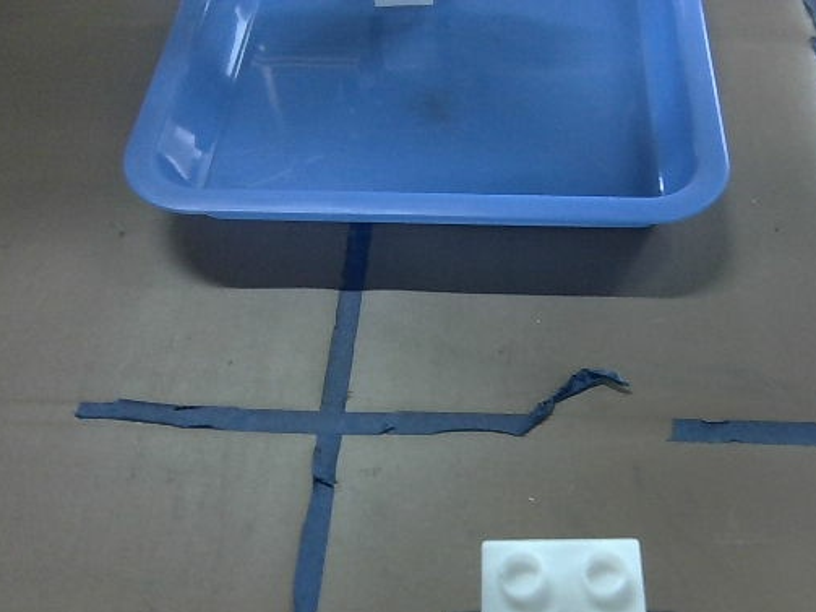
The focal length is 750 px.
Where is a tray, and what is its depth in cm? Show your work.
Location: (424, 195)
Opposite edges: (140, 113), (721, 113)
Size in pixels = 721 - 140 = 581 px
True size ≈ 26.1 cm
Distance = focal length · true size / size in pixels = 750 · 26.1 / 581 = 33.7 cm
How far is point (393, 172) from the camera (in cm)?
36.3
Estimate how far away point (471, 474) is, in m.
0.288
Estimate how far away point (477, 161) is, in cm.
36.8
